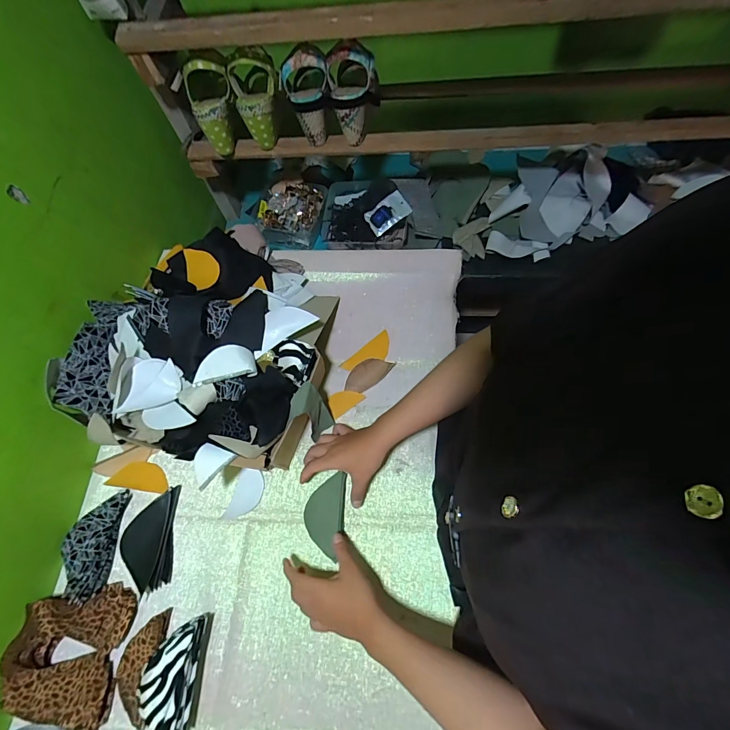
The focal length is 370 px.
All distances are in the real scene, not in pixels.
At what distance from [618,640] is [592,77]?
0.90 metres

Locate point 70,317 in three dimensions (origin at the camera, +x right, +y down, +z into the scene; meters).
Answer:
(-0.438, -0.071, 0.553)

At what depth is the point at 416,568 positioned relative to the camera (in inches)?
21.20

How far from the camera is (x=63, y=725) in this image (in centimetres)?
47.2

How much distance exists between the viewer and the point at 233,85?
64.9cm

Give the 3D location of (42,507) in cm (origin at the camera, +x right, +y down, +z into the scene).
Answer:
(-47.5, 21.1, 54.9)

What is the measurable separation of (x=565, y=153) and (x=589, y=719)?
92.7 centimetres

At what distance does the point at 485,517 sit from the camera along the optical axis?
27.7cm

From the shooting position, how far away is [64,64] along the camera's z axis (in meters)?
0.55

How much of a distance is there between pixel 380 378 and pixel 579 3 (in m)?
0.57

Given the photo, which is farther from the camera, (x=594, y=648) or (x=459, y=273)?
(x=459, y=273)

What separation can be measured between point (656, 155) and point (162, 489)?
4.232ft

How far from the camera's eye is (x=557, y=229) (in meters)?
0.81

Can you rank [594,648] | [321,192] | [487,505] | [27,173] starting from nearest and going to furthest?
[594,648]
[487,505]
[27,173]
[321,192]

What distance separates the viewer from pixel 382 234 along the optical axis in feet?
2.80

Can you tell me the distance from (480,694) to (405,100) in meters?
0.95

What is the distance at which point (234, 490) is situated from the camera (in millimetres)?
593

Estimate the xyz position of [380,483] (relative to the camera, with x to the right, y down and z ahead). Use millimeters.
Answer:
(24, 188, 588)

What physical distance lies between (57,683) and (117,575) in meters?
0.13

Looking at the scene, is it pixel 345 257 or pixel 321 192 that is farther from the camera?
pixel 321 192

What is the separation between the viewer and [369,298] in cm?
71.3

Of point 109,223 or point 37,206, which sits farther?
point 109,223

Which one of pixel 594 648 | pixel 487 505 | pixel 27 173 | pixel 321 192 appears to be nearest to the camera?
pixel 594 648
